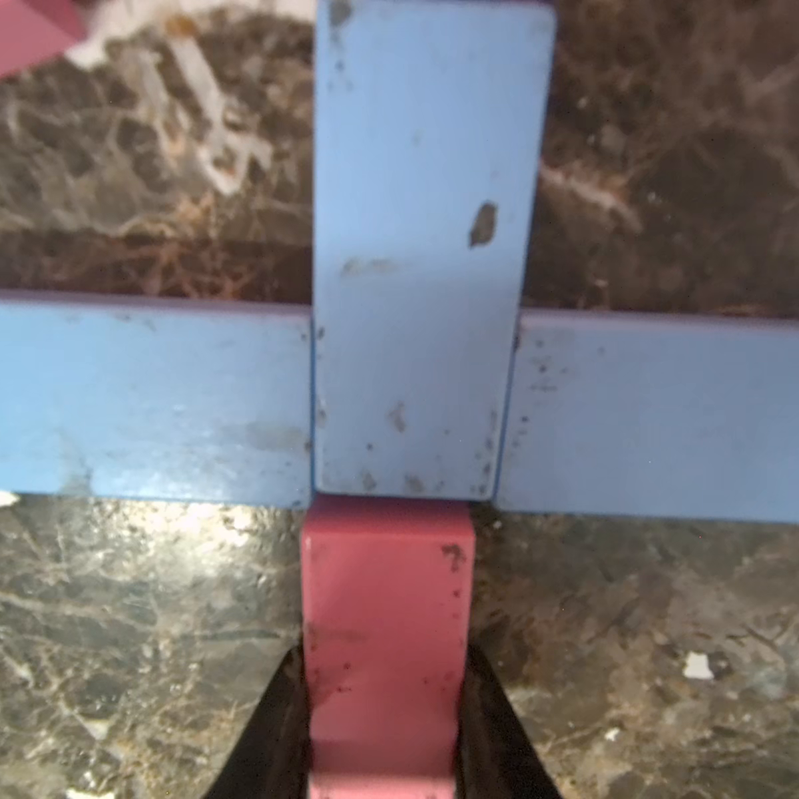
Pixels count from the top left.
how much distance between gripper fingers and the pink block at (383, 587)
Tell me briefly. Around 3.3 cm, I'd say.
